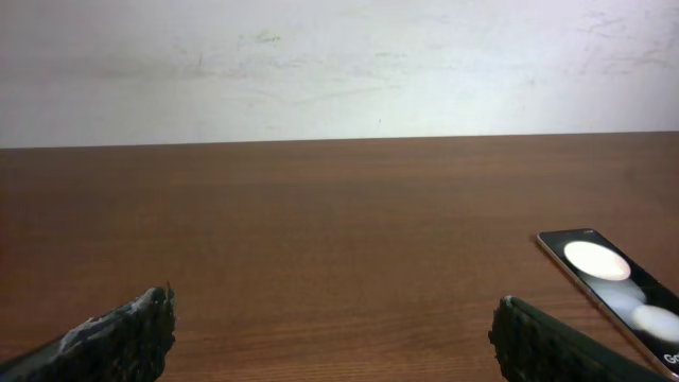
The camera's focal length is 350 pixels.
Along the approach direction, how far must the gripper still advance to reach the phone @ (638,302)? Approx. 15.7 cm
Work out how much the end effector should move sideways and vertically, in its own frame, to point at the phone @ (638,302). 26.4 cm to the right, 14.9 cm down
